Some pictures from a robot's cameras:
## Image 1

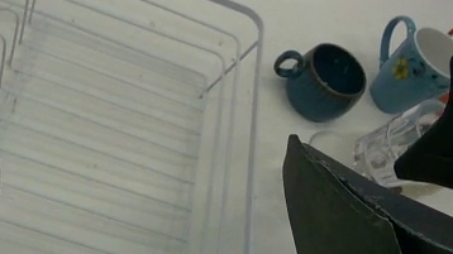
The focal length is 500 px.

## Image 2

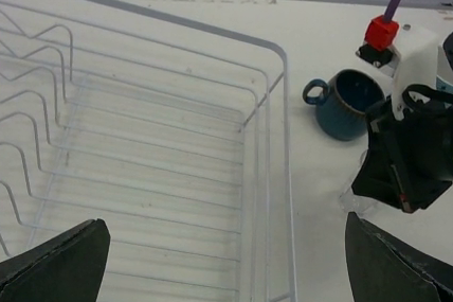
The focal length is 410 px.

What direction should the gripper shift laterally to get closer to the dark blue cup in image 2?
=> right
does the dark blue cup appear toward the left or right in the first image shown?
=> right
